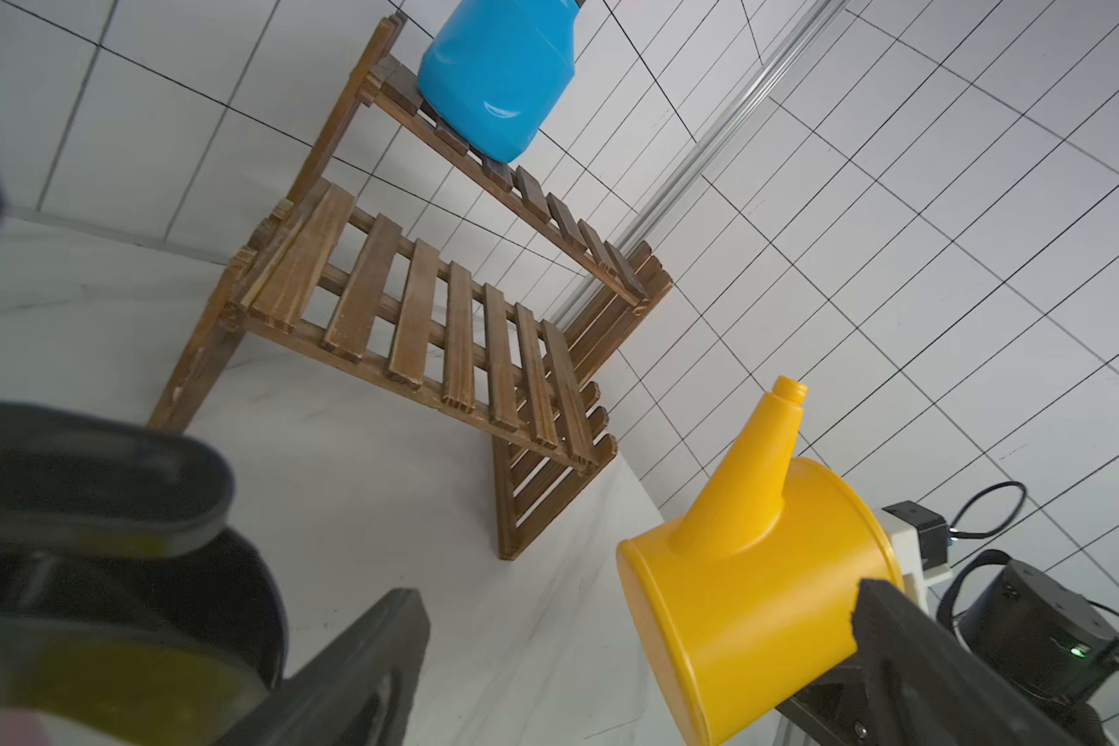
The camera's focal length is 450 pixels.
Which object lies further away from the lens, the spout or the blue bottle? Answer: The blue bottle
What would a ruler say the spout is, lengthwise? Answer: 69 millimeters
